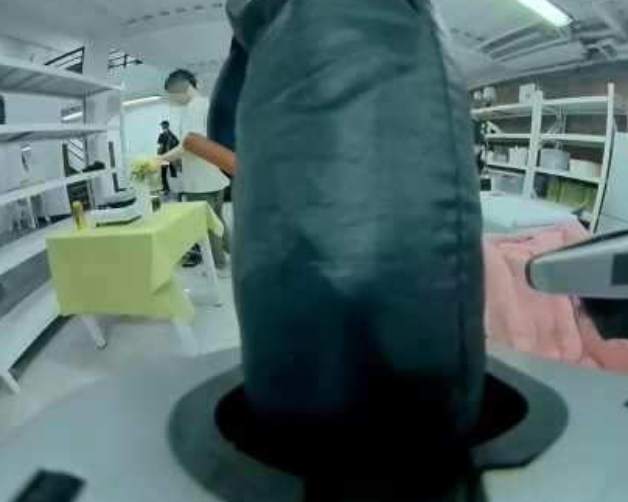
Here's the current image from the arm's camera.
The depth at the spot at pixel (x=341, y=179) is 5 cm.
Comparing the spot at pixel (x=554, y=72) and the spot at pixel (x=218, y=94), the more distant object is the spot at pixel (x=554, y=72).
The depth at the spot at pixel (x=558, y=412) is 4 cm.
The distance separating the spot at pixel (x=530, y=108) and the spot at pixel (x=488, y=27) is roughly 123 cm.
From the viewpoint of this photo, the spot at pixel (x=530, y=108) is 183 cm away.
